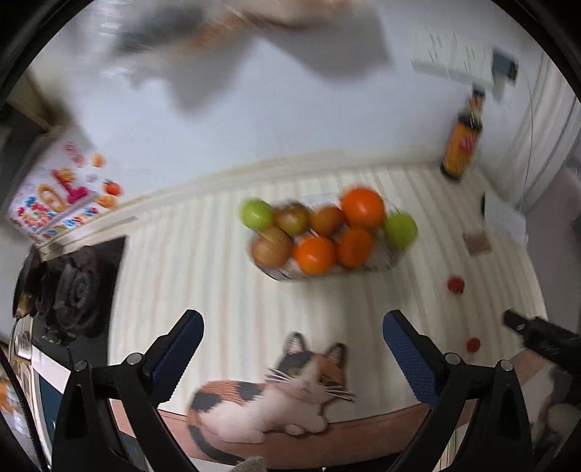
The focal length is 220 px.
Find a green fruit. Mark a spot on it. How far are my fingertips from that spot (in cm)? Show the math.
Where the fingertips would meet: at (292, 304), depth ≈ 13.1 cm
Green fruit: at (257, 214), depth ≈ 34.9 cm
Forward = object depth - fingertip depth = 34.9 - 13.1 = 21.8 cm
Right of the fingertips ≈ -5.6 cm
Down from the fingertips ≈ -8.7 cm
Straight-line distance = √(forward² + right² + down²) = √(21.8² + (-5.6)² + (-8.7)²) = 24.1 cm
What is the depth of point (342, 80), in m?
0.293
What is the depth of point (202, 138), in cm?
37.1
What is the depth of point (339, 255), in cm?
32.4
